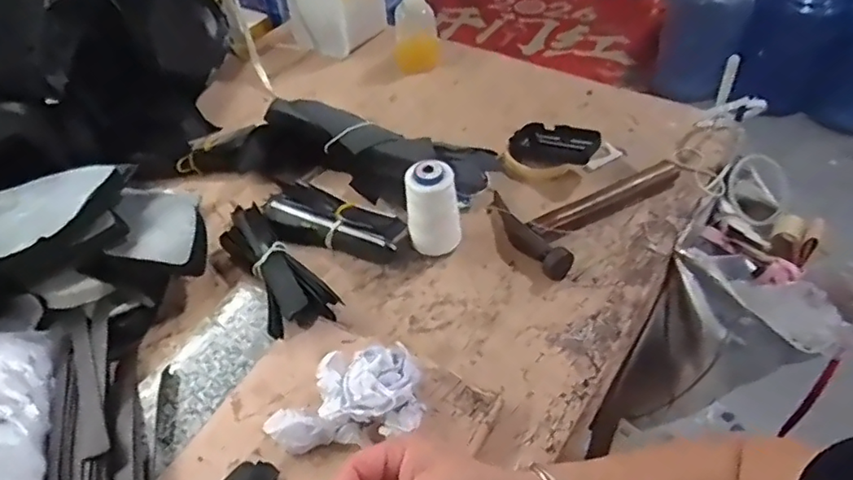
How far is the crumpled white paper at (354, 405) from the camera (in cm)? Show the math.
Edge pixels: (263, 429), (424, 403)
Actual size ~ 13.6 cm
Size in pixels = sqrt((424 - 263)**2 + (429 - 403)**2) = 163 px
Focal length ~ 580 px
Distance from the camera = focal length * actual size / size in pixels = 580 * 13.6 / 163 = 48.4 cm
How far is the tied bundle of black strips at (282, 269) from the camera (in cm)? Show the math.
Edge pixels: (235, 208), (336, 320)
Actual size ~ 15.9 cm
Size in pixels = sqrt((336 - 235)**2 + (320 - 208)**2) = 151 px
Distance from the camera = focal length * actual size / size in pixels = 580 * 15.9 / 151 = 61.1 cm
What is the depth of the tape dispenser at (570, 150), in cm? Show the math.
Edge pixels: (503, 154), (623, 154)
Actual size ~ 14.8 cm
Size in pixels = 623 - 503 = 120 px
Distance from the camera = focal length * actual size / size in pixels = 580 * 14.8 / 120 = 71.5 cm
